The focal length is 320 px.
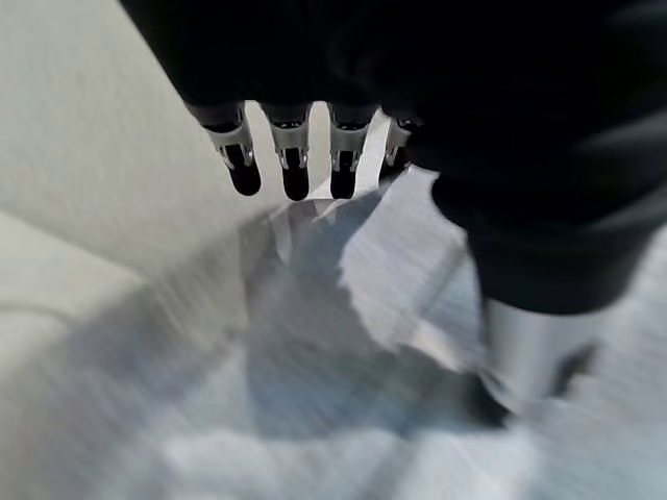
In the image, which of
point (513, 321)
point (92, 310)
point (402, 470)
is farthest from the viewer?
point (92, 310)

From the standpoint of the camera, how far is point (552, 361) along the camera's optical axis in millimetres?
80

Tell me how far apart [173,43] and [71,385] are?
0.439 ft

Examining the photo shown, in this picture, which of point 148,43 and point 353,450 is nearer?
point 148,43

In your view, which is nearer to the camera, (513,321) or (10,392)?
(513,321)

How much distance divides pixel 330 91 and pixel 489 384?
10.0 cm

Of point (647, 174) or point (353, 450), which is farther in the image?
point (353, 450)

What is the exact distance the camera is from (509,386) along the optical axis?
3.74 inches

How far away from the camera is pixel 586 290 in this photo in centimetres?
6.6

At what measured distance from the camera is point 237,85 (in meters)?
0.07

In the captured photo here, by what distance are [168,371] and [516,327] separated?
13.1cm

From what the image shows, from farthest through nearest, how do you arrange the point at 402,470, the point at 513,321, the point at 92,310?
the point at 92,310
the point at 402,470
the point at 513,321

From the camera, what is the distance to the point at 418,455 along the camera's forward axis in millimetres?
110

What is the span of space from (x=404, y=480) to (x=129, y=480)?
0.307 ft

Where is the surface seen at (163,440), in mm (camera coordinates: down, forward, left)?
(63, 121, 65)

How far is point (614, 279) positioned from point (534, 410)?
2.19 inches

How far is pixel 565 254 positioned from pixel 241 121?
0.12 m

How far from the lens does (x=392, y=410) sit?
120 mm

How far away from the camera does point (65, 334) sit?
0.14 metres

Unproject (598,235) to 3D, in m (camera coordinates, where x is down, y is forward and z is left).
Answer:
(-0.006, 0.057, -0.045)

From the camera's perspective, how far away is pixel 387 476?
4.24 inches

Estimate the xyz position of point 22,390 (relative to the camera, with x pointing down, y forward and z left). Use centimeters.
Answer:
(4.7, 12.6, 12.4)

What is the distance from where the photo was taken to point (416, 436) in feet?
0.37
